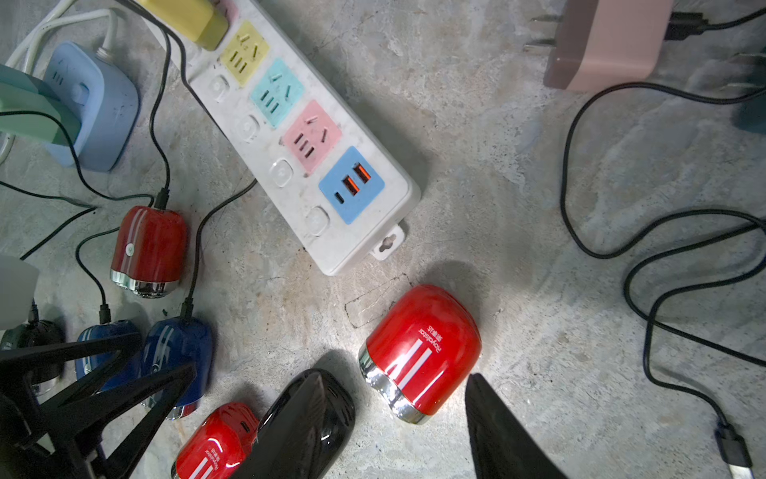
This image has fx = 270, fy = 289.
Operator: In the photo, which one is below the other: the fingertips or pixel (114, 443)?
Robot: pixel (114, 443)
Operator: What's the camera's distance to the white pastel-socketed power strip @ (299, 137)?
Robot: 18.0 centimetres
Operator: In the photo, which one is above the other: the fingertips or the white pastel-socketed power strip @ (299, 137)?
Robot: the white pastel-socketed power strip @ (299, 137)
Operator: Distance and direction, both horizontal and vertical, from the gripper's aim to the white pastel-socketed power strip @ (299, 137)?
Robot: 6.2 centimetres to the left and 6.3 centimetres up
